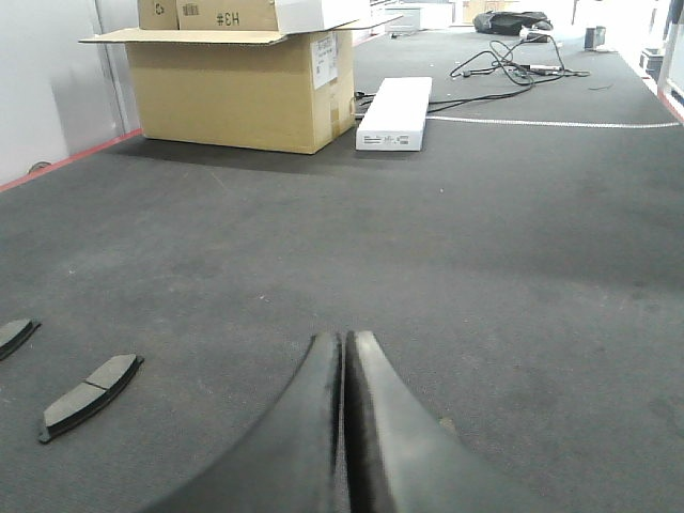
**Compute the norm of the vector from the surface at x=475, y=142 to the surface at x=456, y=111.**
Approximately 290 mm.

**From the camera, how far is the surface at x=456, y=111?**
1431 mm or so.

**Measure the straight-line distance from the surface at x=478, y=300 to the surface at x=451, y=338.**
It comes to 82 mm.

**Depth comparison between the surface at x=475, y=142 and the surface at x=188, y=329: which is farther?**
The farther one is the surface at x=475, y=142.

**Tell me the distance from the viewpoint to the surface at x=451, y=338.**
I'd say 559 mm.

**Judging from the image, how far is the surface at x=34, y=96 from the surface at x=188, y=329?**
825 mm

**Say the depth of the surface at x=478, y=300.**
Approximately 621 mm.

